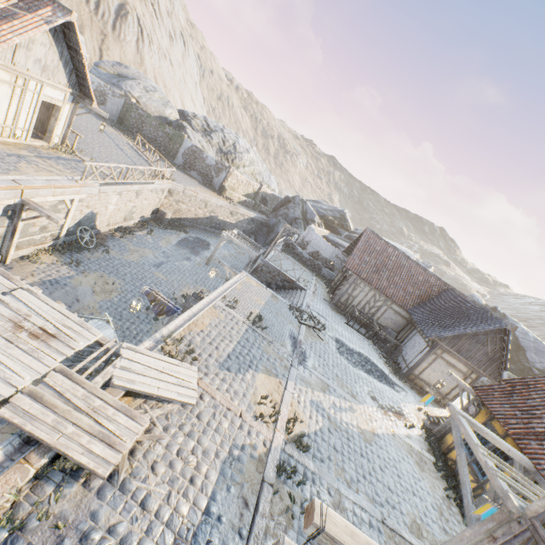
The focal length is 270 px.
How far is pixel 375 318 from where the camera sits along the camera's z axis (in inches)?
788

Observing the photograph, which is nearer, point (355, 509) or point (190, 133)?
point (355, 509)

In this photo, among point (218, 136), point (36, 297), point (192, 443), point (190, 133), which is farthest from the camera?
point (218, 136)

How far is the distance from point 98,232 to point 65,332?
12.4 meters

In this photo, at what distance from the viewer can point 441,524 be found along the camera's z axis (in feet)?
26.9

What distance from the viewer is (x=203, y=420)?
21.2ft

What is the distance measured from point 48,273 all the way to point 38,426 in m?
9.74

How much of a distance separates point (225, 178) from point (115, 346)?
26.6 meters

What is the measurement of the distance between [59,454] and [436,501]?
35.7 feet

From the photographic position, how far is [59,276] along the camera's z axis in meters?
12.0

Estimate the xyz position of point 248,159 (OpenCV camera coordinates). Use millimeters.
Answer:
(-3565, -16575, 40031)

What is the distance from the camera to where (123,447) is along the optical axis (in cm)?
481

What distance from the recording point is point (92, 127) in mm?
22672

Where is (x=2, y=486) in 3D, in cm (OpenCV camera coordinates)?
(-369, 292, 371)

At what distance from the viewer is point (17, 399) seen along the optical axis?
14.8 ft

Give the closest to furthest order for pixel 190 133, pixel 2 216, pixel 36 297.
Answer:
pixel 36 297 < pixel 2 216 < pixel 190 133

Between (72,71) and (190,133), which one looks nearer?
(72,71)

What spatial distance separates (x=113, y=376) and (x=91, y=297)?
25.7ft

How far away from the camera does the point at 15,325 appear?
5.50m

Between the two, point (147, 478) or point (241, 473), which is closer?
point (147, 478)

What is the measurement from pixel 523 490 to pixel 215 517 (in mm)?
7130

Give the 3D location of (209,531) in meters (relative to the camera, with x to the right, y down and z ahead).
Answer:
(-1.11, 4.53, 4.77)

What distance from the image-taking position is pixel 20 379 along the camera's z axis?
4750mm
